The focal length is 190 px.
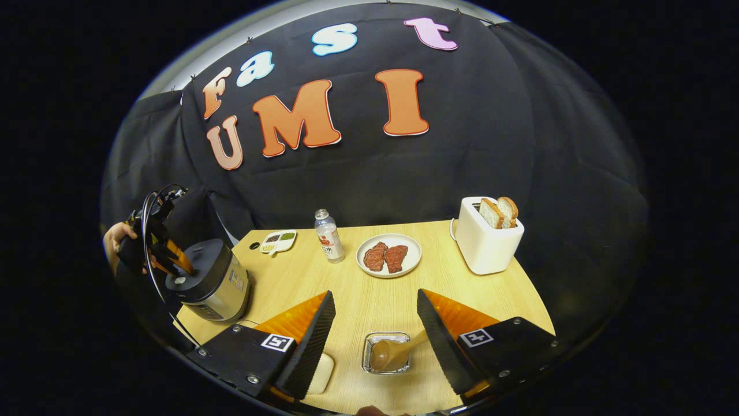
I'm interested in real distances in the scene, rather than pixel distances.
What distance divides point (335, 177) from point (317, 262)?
366mm

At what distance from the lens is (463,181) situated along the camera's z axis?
63.9cm

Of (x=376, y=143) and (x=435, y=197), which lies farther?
(x=435, y=197)

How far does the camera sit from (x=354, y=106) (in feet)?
1.79

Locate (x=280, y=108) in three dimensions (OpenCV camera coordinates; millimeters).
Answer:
(-356, -459, 553)

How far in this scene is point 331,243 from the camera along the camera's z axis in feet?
1.73

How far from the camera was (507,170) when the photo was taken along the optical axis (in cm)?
58.0

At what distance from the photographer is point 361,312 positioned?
375 mm

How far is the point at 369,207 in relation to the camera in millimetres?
757

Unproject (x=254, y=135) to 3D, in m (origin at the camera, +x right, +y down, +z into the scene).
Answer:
(-0.507, -0.375, 0.620)

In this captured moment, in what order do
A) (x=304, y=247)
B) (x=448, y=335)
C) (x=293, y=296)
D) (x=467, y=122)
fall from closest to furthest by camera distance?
(x=448, y=335) < (x=293, y=296) < (x=467, y=122) < (x=304, y=247)

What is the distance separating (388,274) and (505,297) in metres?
0.32

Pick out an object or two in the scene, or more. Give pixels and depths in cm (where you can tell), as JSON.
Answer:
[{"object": "wooden table", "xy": [370, 288], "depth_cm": 44.6}, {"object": "small bottle", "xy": [329, 236], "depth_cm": 51.9}, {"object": "wire chopstick holder", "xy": [385, 352]}, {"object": "white toaster", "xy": [487, 240], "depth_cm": 35.6}]

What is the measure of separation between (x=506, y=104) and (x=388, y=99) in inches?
18.25

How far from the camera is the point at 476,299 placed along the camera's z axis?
0.34 metres

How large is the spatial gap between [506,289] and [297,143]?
2.857 feet

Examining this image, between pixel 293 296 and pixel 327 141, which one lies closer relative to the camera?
pixel 293 296

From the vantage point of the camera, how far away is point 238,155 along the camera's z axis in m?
0.67
